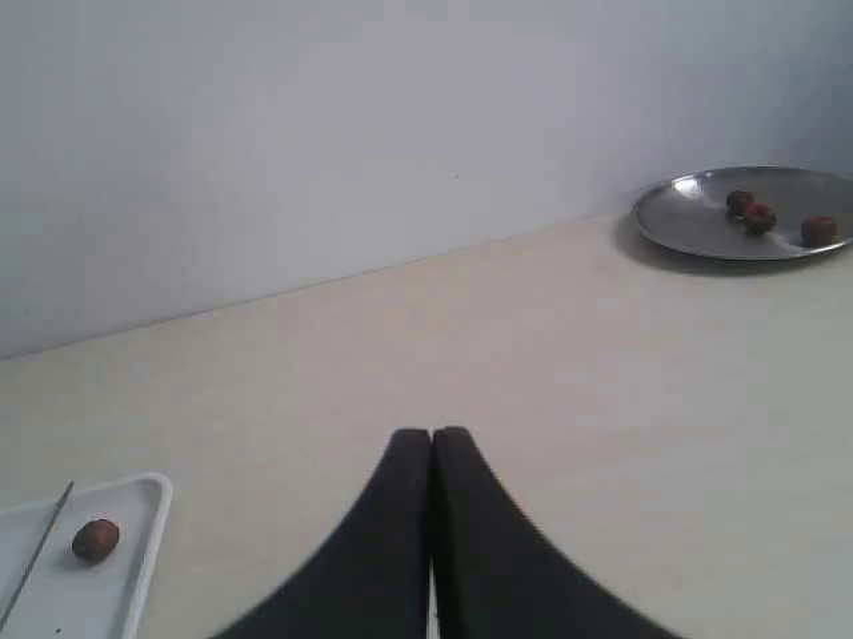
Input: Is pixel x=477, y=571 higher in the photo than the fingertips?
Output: No.
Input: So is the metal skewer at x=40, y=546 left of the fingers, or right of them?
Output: Left.
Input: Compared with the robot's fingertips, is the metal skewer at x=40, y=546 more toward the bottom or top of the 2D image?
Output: Bottom.
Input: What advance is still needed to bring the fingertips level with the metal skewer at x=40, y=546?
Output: ~22.5 cm.
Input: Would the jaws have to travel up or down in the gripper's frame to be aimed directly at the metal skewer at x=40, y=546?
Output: Down.
